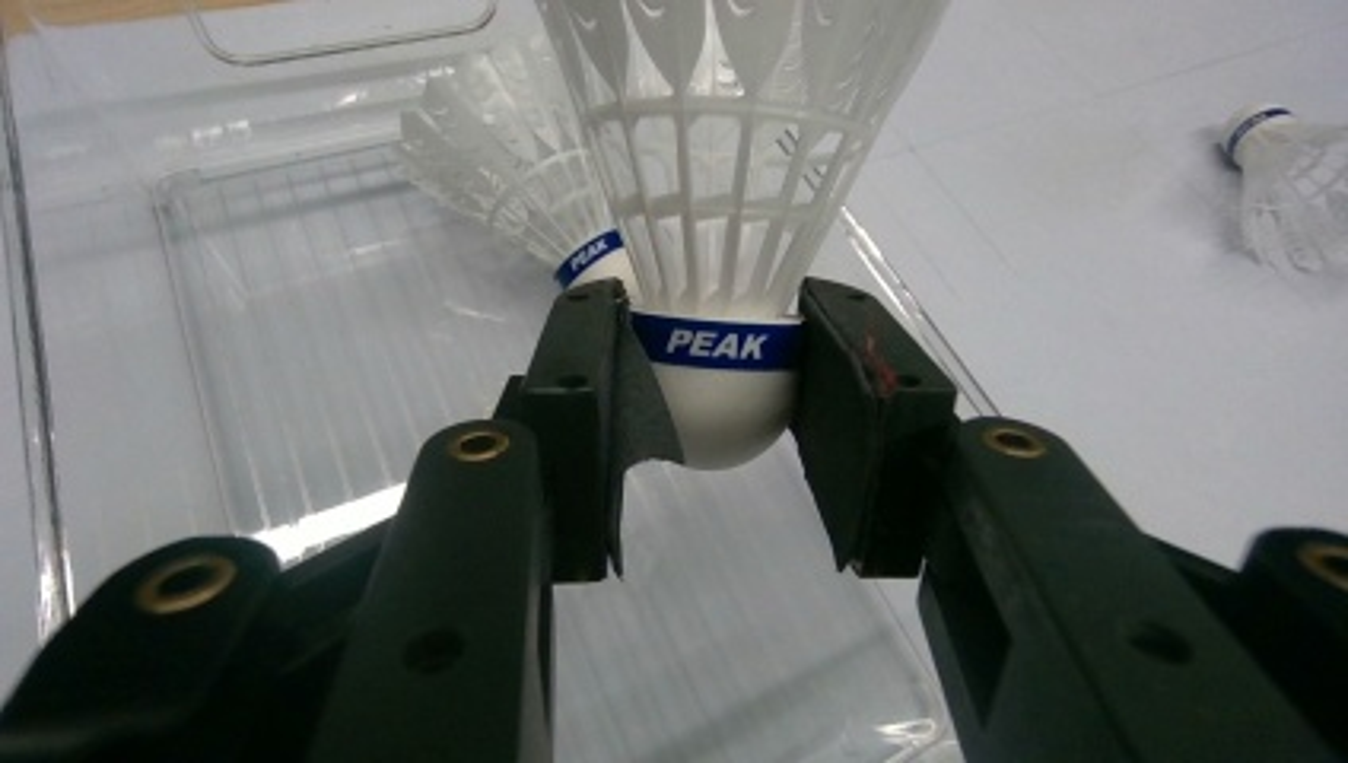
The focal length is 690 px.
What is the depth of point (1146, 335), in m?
0.264
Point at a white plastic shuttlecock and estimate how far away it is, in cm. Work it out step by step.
Location: (1289, 154)
Edge pixels: (1284, 109), (1284, 268)
Size in the image = 268 - 109 = 159 px
Real size ≈ 7.0 cm
Depth = focal length * real size / size in the image = 690 * 7.0 / 159 = 30.4 cm
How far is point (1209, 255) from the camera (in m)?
0.291
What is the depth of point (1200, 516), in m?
0.229
